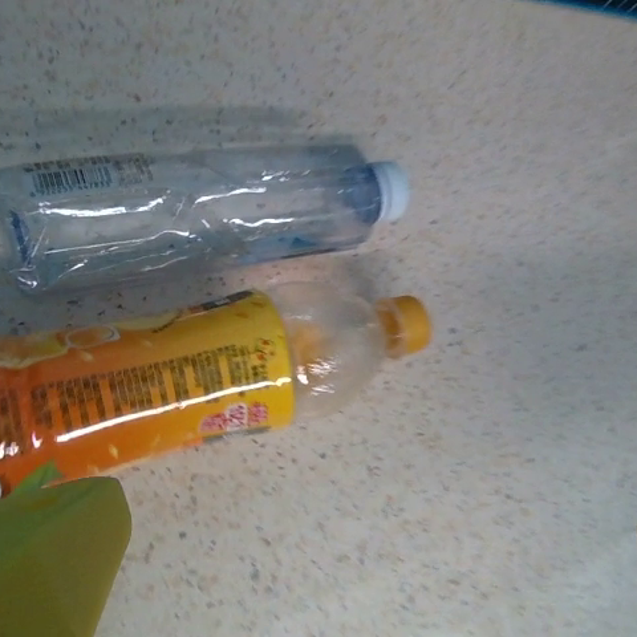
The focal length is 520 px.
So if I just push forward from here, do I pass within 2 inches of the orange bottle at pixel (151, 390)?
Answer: No
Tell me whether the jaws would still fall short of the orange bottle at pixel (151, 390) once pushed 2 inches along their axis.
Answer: Yes
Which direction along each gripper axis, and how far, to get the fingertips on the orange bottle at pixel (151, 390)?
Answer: Left by 3.2 inches / down by 1.3 inches / forward by 3.2 inches
